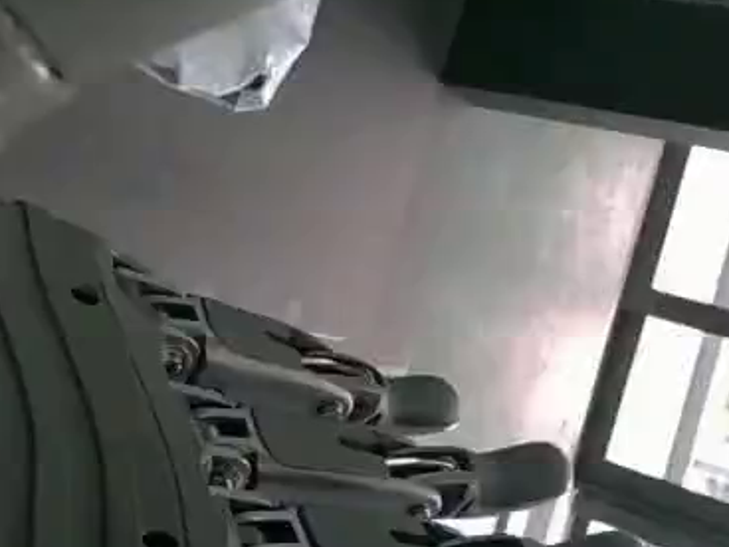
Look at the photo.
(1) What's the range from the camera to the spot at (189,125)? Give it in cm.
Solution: 30.6 cm
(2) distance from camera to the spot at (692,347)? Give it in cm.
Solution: 237.2 cm
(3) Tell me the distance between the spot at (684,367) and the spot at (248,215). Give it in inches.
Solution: 89.3 in
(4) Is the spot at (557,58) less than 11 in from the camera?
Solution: no
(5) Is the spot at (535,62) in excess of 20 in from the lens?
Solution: no
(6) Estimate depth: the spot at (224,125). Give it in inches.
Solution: 12.6 in
